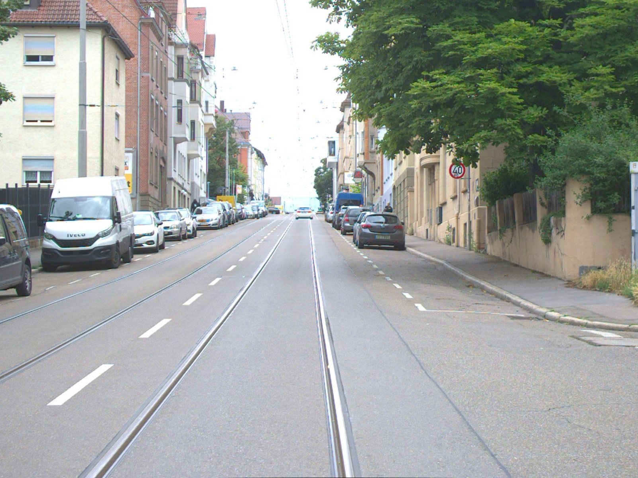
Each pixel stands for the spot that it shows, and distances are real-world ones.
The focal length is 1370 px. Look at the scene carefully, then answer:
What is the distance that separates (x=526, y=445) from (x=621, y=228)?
1958cm

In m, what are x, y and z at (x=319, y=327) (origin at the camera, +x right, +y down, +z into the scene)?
(0.01, 1.21, 18.88)

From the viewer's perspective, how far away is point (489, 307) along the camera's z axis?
23954 mm

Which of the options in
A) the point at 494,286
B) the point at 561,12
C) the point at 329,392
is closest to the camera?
the point at 329,392

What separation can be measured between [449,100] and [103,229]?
37.1ft

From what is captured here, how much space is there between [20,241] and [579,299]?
10.3 m

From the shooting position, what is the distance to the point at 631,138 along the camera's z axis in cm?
2788

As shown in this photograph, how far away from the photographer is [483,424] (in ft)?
33.2

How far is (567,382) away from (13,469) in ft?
20.3

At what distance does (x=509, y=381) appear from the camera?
13012 mm

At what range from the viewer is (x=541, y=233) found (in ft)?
109

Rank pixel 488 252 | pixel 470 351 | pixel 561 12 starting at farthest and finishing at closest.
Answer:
pixel 488 252
pixel 561 12
pixel 470 351

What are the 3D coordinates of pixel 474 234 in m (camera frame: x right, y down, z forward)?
(5.44, -0.15, 47.63)

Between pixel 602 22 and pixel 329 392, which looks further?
pixel 602 22

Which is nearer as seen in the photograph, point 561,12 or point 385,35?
point 385,35

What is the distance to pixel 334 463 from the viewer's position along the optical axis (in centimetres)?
861

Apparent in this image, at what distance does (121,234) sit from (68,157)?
2678 centimetres

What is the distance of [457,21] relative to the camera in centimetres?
3187

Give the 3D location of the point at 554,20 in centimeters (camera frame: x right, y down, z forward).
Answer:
(580, -534, 3360)

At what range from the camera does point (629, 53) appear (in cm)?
3017

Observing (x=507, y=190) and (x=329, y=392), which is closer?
(x=329, y=392)

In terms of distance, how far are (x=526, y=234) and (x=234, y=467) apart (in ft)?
91.3

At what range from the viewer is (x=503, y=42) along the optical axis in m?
31.0
